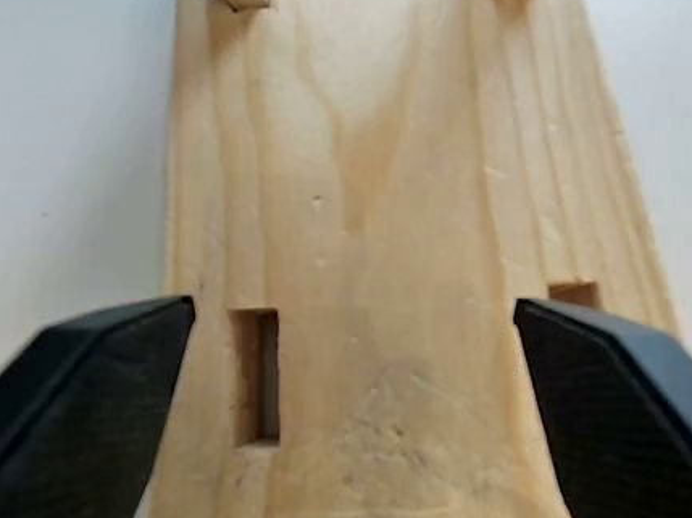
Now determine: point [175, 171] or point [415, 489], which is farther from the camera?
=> Point [175, 171] is the more distant one.
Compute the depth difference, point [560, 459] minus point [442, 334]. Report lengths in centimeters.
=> Close to -4.0 cm.
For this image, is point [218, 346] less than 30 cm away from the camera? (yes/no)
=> yes
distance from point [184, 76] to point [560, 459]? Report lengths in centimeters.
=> Roughly 14.0 cm.
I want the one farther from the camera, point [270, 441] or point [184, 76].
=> Point [184, 76] is further.
